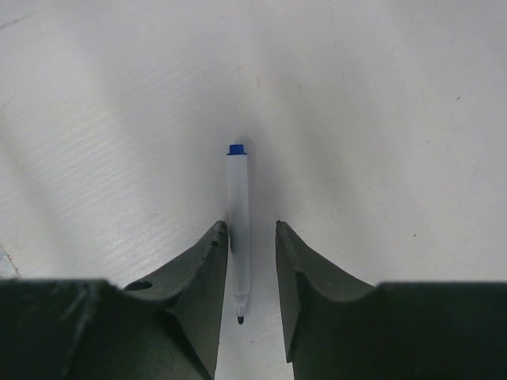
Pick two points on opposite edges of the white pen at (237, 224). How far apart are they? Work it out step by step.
Real span ~ 9.0 cm
Edges: (235, 144), (241, 323)
Span in the image = sqrt((241 - 235)**2 + (323 - 144)**2) = 179 px
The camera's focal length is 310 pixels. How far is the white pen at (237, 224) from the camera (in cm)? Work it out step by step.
Distance = focal length * real span / span in the image = 310 * 9.0 / 179 = 15.6 cm
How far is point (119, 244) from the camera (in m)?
0.149
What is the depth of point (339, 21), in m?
0.152
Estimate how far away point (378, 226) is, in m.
0.160
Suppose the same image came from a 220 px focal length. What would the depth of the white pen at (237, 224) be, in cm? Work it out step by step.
Distance = focal length * real span / span in the image = 220 * 9.0 / 179 = 11.1 cm
